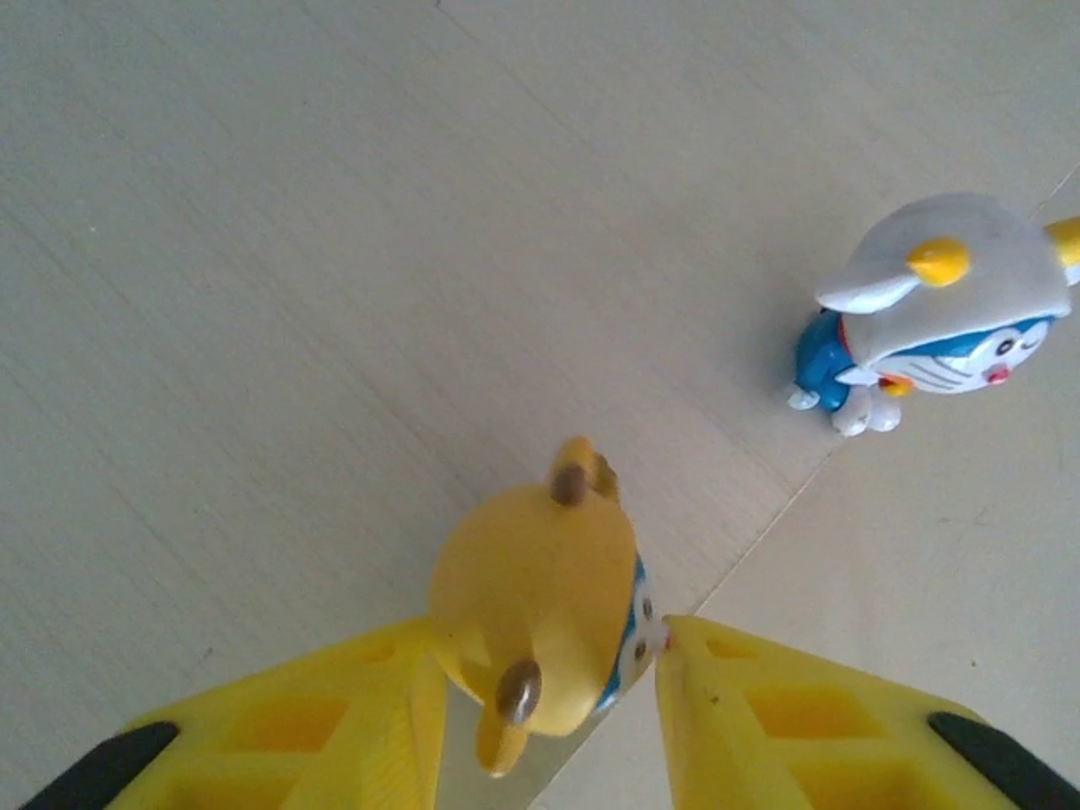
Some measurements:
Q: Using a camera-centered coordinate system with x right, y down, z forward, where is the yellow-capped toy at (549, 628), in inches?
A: (0.0, 1.1, 3.1)
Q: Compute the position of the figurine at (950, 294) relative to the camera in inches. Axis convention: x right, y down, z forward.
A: (2.1, -0.6, 3.4)
